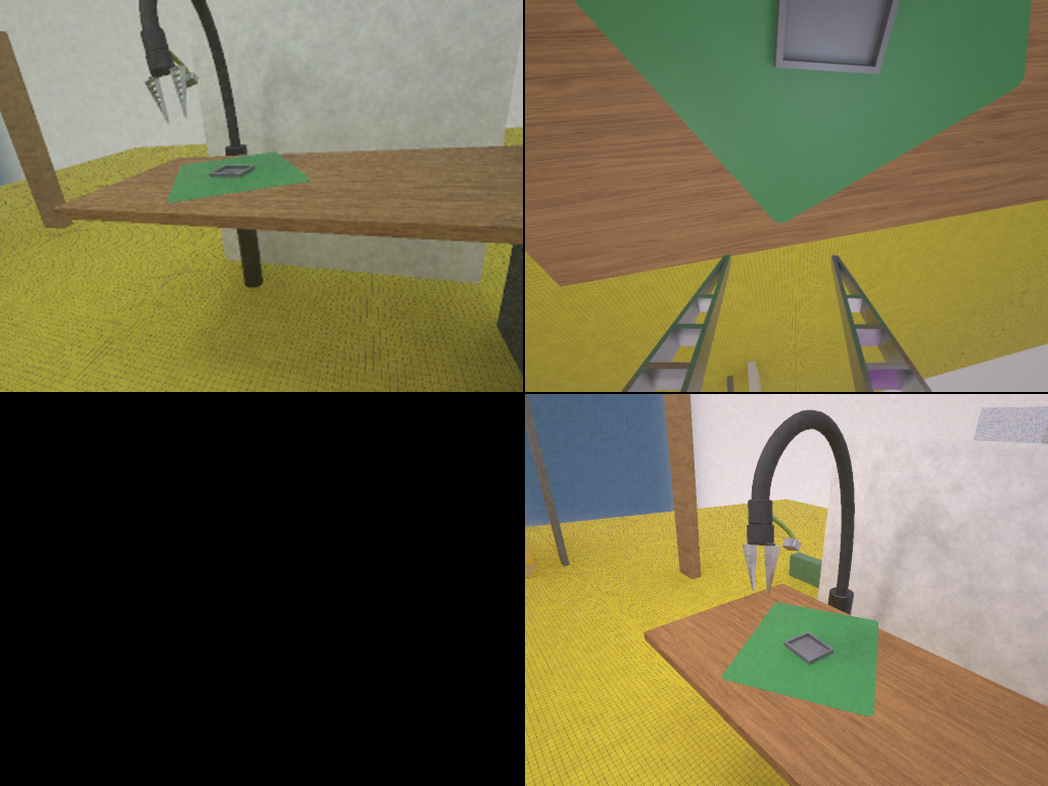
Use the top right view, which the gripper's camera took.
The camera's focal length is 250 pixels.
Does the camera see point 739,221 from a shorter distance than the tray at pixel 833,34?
no
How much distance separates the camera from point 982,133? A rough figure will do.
roughly 33 cm
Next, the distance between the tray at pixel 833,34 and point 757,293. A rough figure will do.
roughly 153 cm
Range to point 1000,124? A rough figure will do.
roughly 33 cm
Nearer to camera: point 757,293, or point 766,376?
point 757,293
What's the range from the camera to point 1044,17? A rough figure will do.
roughly 26 cm
